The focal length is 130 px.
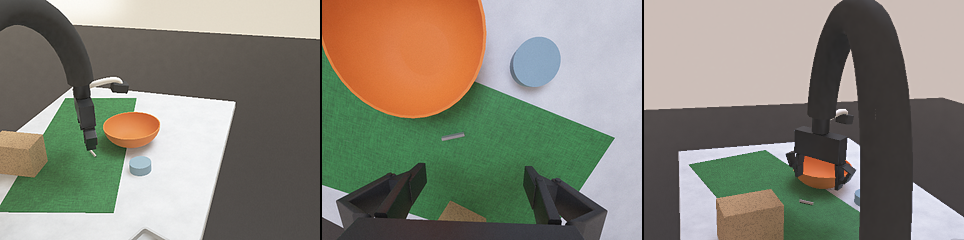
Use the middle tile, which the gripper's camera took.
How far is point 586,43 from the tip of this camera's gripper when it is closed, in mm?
223

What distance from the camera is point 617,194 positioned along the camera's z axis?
0.235 m

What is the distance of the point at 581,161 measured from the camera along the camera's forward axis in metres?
0.220

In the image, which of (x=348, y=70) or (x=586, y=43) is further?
(x=586, y=43)

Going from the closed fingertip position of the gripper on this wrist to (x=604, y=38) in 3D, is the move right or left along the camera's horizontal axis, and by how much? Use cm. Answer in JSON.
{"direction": "right", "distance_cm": 17.2}

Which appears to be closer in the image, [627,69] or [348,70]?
[348,70]

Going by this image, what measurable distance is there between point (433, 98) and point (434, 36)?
82 millimetres

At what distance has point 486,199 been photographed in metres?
0.242

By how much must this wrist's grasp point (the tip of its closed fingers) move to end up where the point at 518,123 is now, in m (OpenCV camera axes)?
(0.064, -0.052, 0.066)

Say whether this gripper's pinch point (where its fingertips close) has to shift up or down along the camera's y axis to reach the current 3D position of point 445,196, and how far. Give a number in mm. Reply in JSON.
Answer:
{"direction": "down", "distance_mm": 82}

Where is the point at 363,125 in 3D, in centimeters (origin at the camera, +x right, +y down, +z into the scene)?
(-19.0, 0.9, 21.5)

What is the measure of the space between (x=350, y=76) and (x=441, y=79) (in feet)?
0.328

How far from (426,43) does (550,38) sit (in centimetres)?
16.9

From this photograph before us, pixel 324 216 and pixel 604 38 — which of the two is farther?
pixel 324 216

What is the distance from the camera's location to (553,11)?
17.4 cm

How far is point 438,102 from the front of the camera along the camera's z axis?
0.172m

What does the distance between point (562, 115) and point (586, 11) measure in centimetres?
13.7

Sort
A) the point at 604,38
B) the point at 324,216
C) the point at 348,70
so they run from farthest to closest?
the point at 324,216
the point at 604,38
the point at 348,70

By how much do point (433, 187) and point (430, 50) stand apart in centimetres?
22.3

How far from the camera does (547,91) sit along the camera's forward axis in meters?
0.197

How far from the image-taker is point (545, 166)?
0.734 feet

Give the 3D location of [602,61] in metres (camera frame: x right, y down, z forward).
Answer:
(0.168, -0.081, 0.186)

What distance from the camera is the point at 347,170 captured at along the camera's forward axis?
0.235m

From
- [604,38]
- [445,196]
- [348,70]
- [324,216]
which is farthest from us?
[324,216]

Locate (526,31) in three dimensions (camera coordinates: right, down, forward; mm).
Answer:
(60, -119, 180)

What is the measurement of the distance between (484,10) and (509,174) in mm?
248

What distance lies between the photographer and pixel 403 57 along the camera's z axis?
186 millimetres
